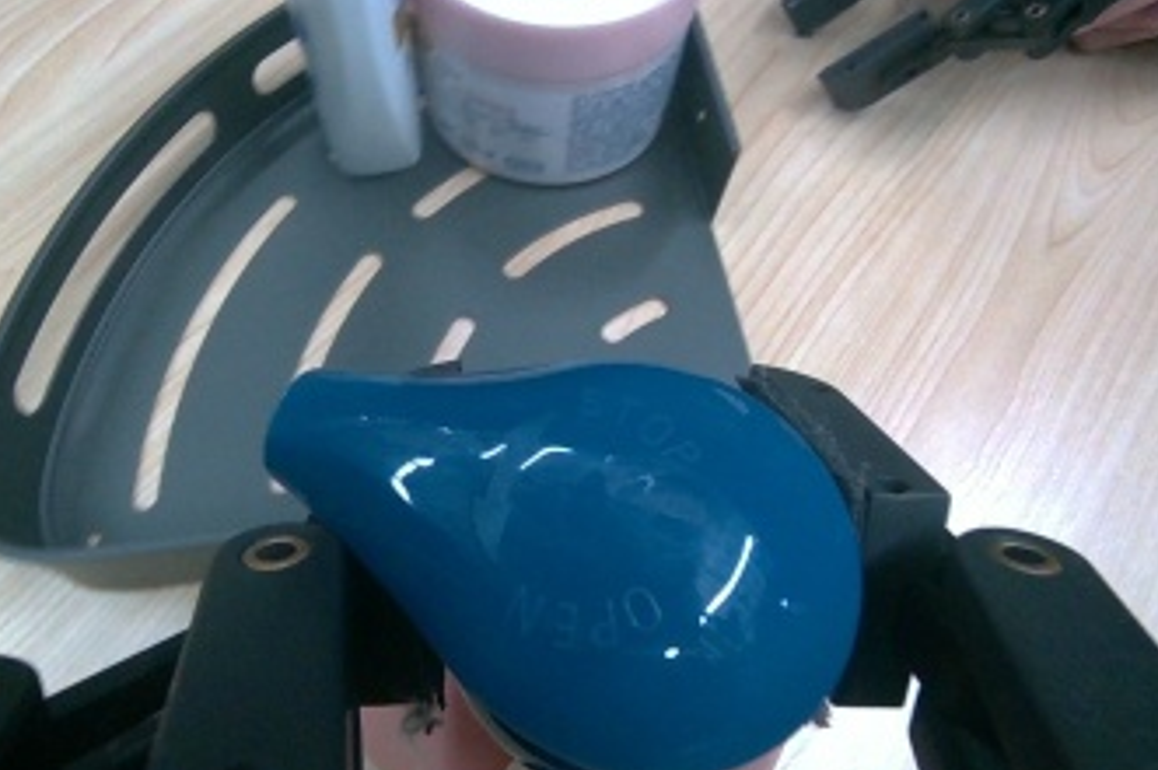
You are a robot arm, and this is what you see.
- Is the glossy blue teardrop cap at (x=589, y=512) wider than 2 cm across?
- yes
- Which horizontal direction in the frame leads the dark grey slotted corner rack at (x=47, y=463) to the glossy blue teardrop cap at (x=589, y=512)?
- right
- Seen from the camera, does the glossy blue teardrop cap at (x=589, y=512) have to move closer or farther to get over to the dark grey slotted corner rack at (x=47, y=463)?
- farther
